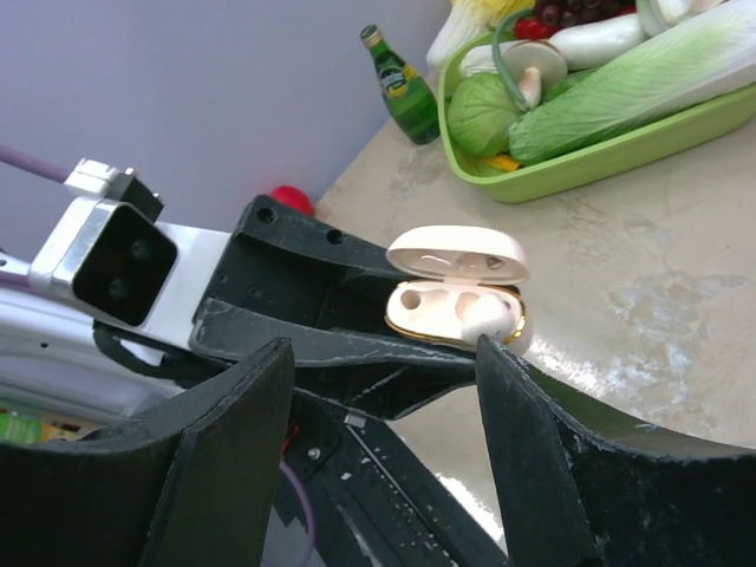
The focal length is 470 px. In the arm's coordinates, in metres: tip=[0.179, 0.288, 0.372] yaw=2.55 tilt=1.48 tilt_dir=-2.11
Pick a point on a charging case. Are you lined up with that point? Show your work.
Charging case: pixel (463, 265)
Going straight down, the gripper lands at: (581, 506)
Gap right in the image ≈ 0.026 m (measured in the arm's xy plane; from this camera angle, the point appears left of the landing spot)
Gap up in the image ≈ 0.029 m
Image right, in the arm's axes = (cos(yaw), sin(yaw)) = (cos(2.55), sin(2.55)) = (-0.830, 0.558)
Image up, in the arm's axes = (-sin(yaw), cos(yaw)) = (-0.558, -0.830)
Move = gap right × image right + gap up × image up = 0.026 × (-0.830, 0.558) + 0.029 × (-0.558, -0.830) = (-0.038, -0.010) m
New position = tip + move = (0.179, 0.288) + (-0.038, -0.010) = (0.141, 0.278) m
Distance to move = √((-0.038)² + (-0.010)²) = 0.039 m
Lined up (within 0.02 m)? 0.039 ≥ 0.02, so no
